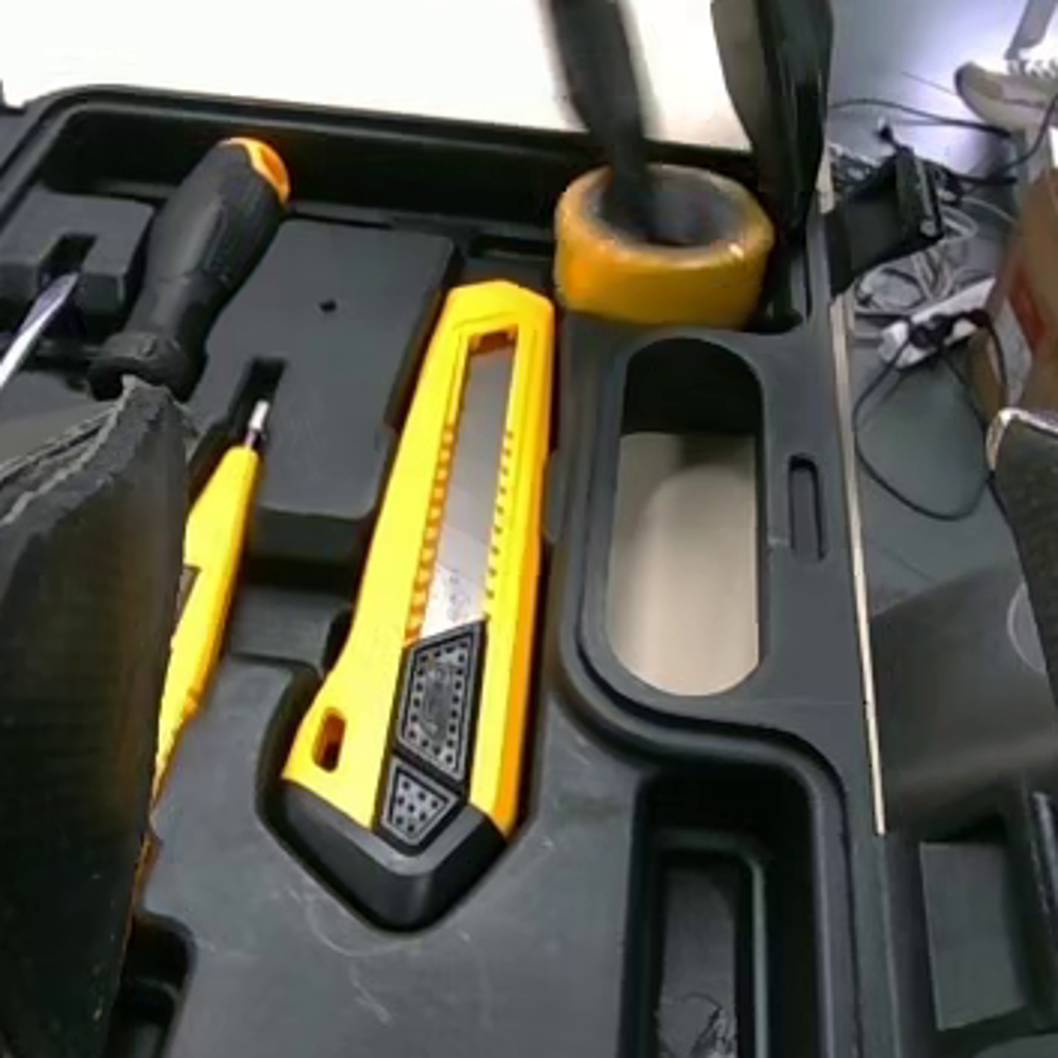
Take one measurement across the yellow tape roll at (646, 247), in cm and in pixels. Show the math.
Physical size ~ 4.5 cm
Edges: (555, 247), (771, 247)
Size in the image = 771 - 555 = 216 px
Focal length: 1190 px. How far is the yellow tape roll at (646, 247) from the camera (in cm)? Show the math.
Distance from the camera = focal length * physical size / size in the image = 1190 * 4.5 / 216 = 24.8 cm
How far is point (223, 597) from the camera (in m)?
0.196
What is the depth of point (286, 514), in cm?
20.8
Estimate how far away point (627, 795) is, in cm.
16.9
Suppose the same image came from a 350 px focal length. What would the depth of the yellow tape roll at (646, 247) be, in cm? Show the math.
Distance from the camera = focal length * physical size / size in the image = 350 * 4.5 / 216 = 7.3 cm
